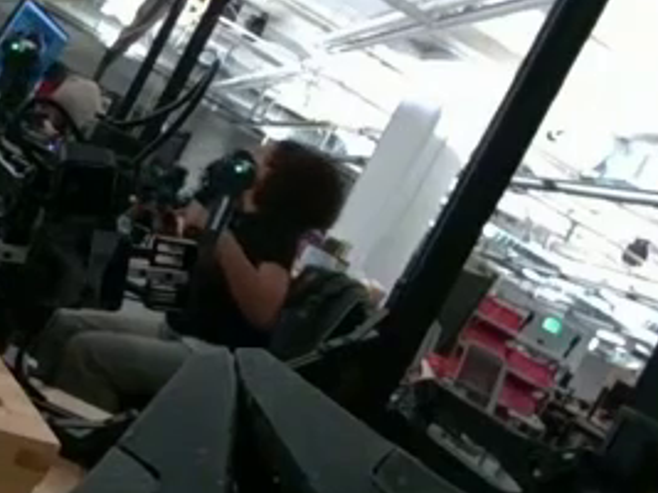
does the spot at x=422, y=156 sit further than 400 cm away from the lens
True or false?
true
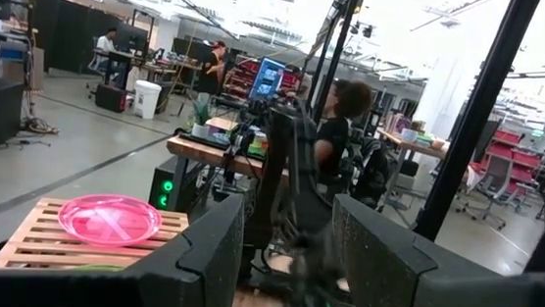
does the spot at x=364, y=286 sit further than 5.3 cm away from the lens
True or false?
true
